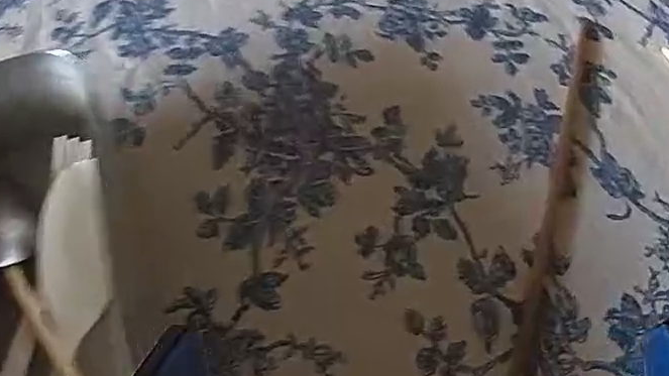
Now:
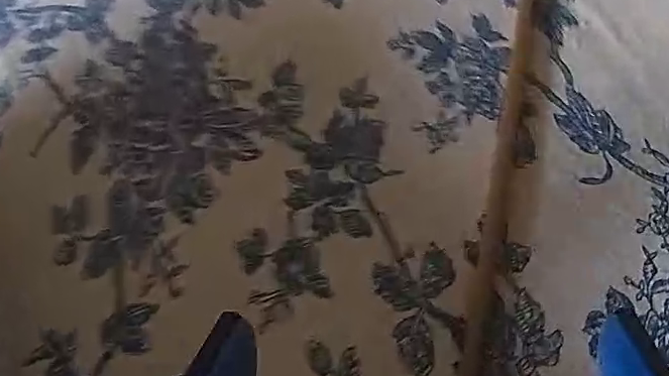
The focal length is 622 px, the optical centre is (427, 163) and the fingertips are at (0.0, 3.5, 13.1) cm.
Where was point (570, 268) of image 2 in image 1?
[597, 276]
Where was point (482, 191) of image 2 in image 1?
[537, 216]
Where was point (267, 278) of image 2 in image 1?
[378, 262]
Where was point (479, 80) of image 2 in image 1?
[538, 137]
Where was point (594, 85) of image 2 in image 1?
[621, 149]
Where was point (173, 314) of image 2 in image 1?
[299, 282]
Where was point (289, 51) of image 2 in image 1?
[394, 98]
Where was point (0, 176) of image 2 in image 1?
[144, 163]
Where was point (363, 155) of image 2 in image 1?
[451, 182]
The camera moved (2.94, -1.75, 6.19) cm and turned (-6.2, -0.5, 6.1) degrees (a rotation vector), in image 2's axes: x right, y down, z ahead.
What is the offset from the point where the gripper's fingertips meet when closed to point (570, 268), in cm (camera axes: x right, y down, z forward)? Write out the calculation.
Same point in image 1: (597, 276)
Lens distortion: small
Without the rotation = (597, 276) rotated by (6.2, 0.5, -6.1) degrees = (608, 189)
Shift in y = 189 - 268 = -79 px
Pixels from centre = 189 - 163 = 26 px
Depth = (focal length * move down - pixels from centre * move ahead) / shift = (622 * (-1.75) - 26 * 6.19) / (-79) = (-1088.5 - 160.94) / (-79) = -1249.44 / (-79) = 15.8 cm
Right of the camera = (x - centre x) * depth / focal length = (570 - 427) * 15.8 / 622 = 3.6 cm
Down from the camera = (y - centre y) * depth / focal length = (268 - 163) * 15.8 / 622 = 2.7 cm
Offset = (right, down, depth) - fingertips = (3.6, 2.7, 15.8) - (0.0, 3.5, 13.1) = (3.6, -0.8, 2.7) cm
If I closed now, would that point be between the fingertips? no
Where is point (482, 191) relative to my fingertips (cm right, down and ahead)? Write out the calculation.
Same point in image 1: (537, 216)
Lens distortion: small
Without the rotation = (537, 216) rotated by (6.2, 0.5, -6.1) degrees = (544, 136)
Shift in x = 544 - 482 = 62 px
Pixels from centre = 544 - 427 = 117 px
Depth = (focal length * move right - pixels from centre * move ahead) / shift = (622 * 2.94 - 117 * 6.19) / 62 = (1828.68 - 724.23) / 62 = 1104.45 / 62 = 17.8 cm
Right of the camera = (x - centre x) * depth / focal length = (482 - 427) * 17.8 / 622 = 1.6 cm
Down from the camera = (y - centre y) * depth / focal length = (191 - 163) * 17.8 / 622 = 0.8 cm
Offset = (right, down, depth) - fingertips = (1.6, 0.8, 17.8) - (0.0, 3.5, 13.1) = (1.6, -2.7, 4.7) cm
If I closed now, would that point be between the fingertips? no
